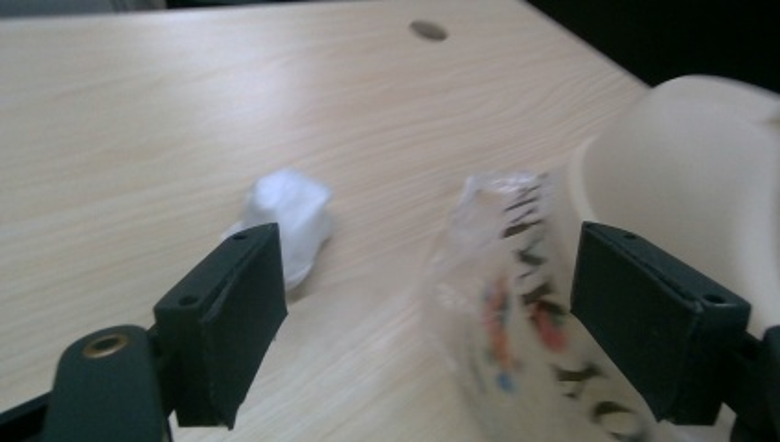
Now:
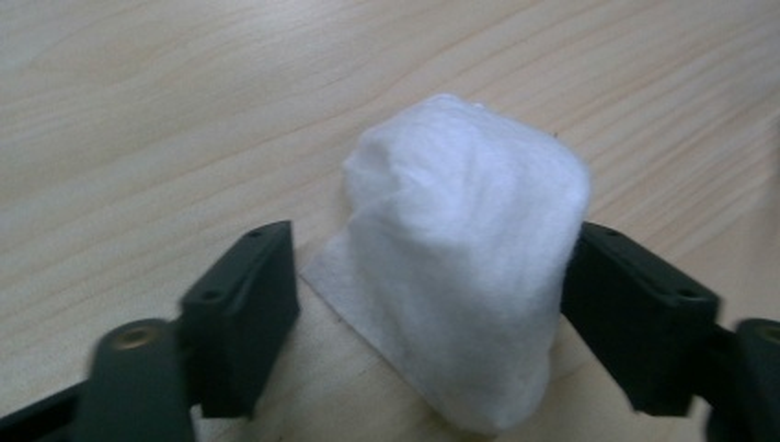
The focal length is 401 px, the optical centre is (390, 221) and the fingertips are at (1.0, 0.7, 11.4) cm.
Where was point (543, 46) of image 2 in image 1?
[354, 158]
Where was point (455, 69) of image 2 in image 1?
[307, 165]
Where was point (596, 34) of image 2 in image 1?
[383, 154]
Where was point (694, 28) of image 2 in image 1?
[434, 156]
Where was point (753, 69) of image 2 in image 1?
[458, 175]
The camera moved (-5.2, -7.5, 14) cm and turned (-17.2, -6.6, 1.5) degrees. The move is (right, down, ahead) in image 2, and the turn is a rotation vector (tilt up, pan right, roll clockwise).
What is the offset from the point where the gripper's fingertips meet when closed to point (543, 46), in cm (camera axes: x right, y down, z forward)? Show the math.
Match in image 1: (354, 158)
Lens distortion: small
Without the rotation = (354, 158) rotated by (17.2, 6.6, -1.5) degrees = (396, 25)
Shift in x = 396 - 543 = -147 px
Pixels from centre = 396 - 390 = 6 px
Depth = (focal length × move right - pixels from centre × move ahead) / shift = (401 × (-5.2) - 6 × 14) / (-147) = (-2085.2 - 84) / (-147) = -2169.2 / (-147) = 14.8 cm
Right of the camera = (x - centre x) × depth / focal length = (543 - 390) × 14.8 / 401 = 5.6 cm
Down from the camera = (y - centre y) × depth / focal length = (46 - 221) × 14.8 / 401 = -6.5 cm
From the fingertips = (right, down, depth) - fingertips = (5.6, -6.5, 14.8) - (1.0, 0.7, 11.4) = (4.6, -7.2, 3.4) cm
Between the fingers? no
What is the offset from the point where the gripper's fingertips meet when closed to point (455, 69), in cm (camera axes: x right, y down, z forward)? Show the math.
Match in image 1: (307, 165)
Lens distortion: small
Without the rotation = (307, 165) rotated by (17.2, 6.6, -1.5) degrees = (346, 37)
Shift in x = 346 - 455 = -109 px
Pixels from centre = 346 - 390 = -44 px
Depth = (focal length × move right - pixels from centre × move ahead) / shift = (401 × (-5.2) - (-44) × 14) / (-109) = (-2085.2 - (-616)) / (-109) = -1469.2 / (-109) = 13.5 cm
Right of the camera = (x - centre x) × depth / focal length = (455 - 390) × 13.5 / 401 = 2.2 cm
Down from the camera = (y - centre y) × depth / focal length = (69 - 221) × 13.5 / 401 = -5.1 cm
From the fingertips = (right, down, depth) - fingertips = (2.2, -5.1, 13.5) - (1.0, 0.7, 11.4) = (1.2, -5.8, 2.1) cm
Between the fingers? no
